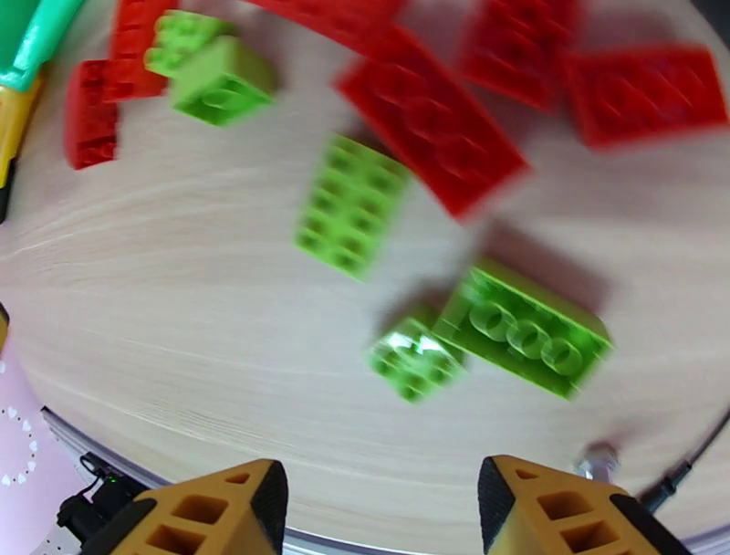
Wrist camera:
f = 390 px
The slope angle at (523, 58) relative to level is 5 deg.
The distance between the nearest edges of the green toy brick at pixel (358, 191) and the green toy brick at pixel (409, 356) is 24 millimeters.
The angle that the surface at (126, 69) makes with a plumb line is 89 deg.
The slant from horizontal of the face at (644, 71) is 10 deg.
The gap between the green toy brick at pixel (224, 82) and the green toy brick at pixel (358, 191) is 32 millimeters.
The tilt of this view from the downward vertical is 29 deg.
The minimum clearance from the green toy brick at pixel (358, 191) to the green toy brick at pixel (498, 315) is 31 millimeters.
